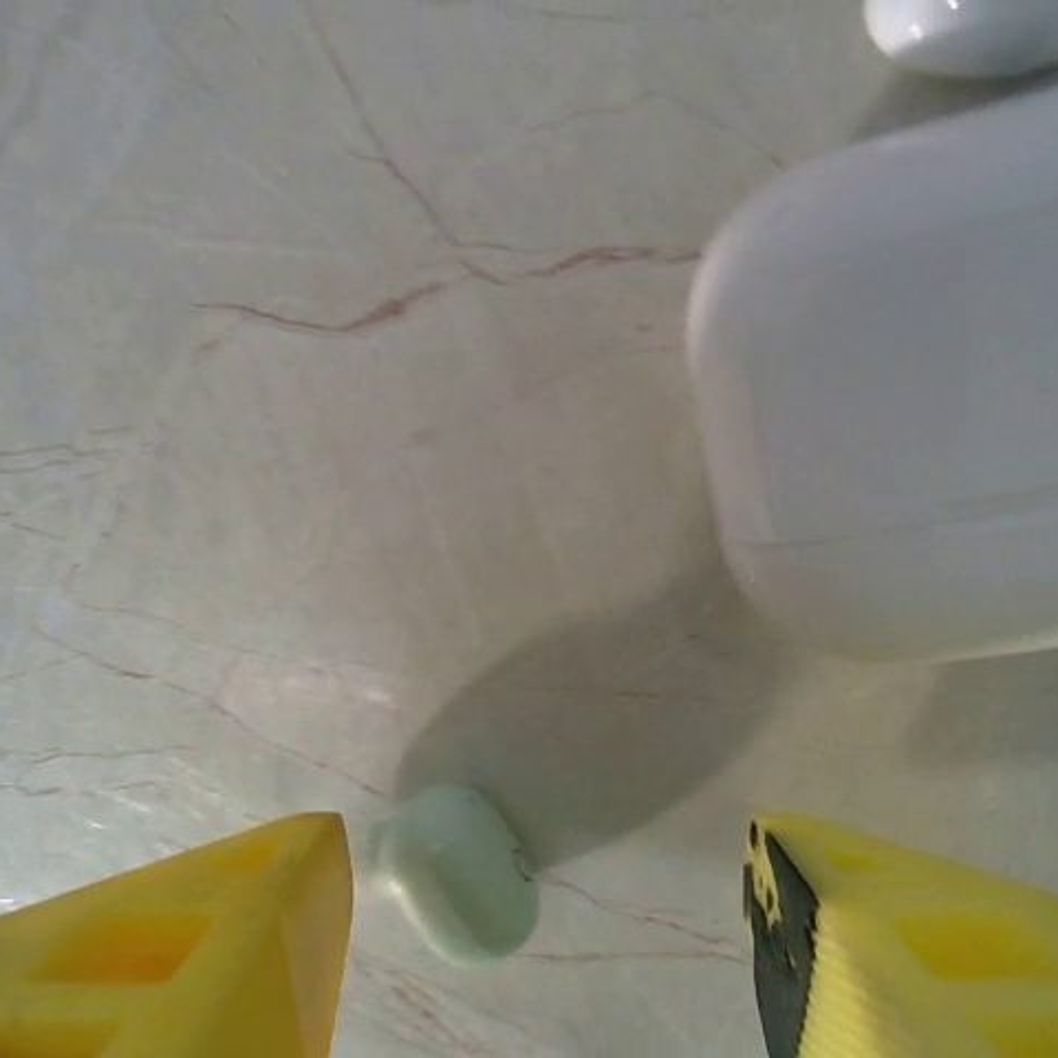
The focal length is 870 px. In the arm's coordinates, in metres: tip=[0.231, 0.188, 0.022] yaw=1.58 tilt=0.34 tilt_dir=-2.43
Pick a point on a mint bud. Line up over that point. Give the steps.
Mint bud: at (452, 873)
Spot straight below the gripper: (567, 801)
Gap right in the image ≈ -0.013 m
Gap up in the image ≈ -0.008 m
Image right, in the arm's axes = (cos(yaw), sin(yaw)) = (cos(1.58), sin(1.58)) = (-0.009, 1.000)
Image up, in the arm's axes = (-sin(yaw), cos(yaw)) = (-1.000, -0.009)
Move = gap right · image right + gap up · image up = -0.013 · (-0.009, 1.000) + (-0.008) · (-1.000, -0.009) = (0.008, -0.013) m
Goal = tip + move = (0.231, 0.188) + (0.008, -0.013) = (0.239, 0.175) m
Length of the move = √(0.008² + (-0.013)²) = 0.015 m
Lined up already (within 0.02 m)? 0.015 < 0.02, so yes
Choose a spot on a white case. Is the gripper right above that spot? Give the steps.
White case: at (981, 397)
Spot straight below the gripper: (567, 801)
Gap right in the image ≈ 0.035 m
Gap up in the image ≈ 0.049 m
Image right, in the arm's axes = (cos(yaw), sin(yaw)) = (cos(1.58), sin(1.58)) = (-0.009, 1.000)
Image up, in the arm's axes = (-sin(yaw), cos(yaw)) = (-1.000, -0.009)
Move = gap right · image right + gap up · image up = 0.035 · (-0.009, 1.000) + 0.049 · (-1.000, -0.009) = (-0.049, 0.035) m
Goal = tip + move = (0.231, 0.188) + (-0.049, 0.035) = (0.182, 0.223) m
Length of the move = √((-0.049)² + 0.035²) = 0.060 m
Lined up (within 0.02 m)? 0.060 ≥ 0.02, so no
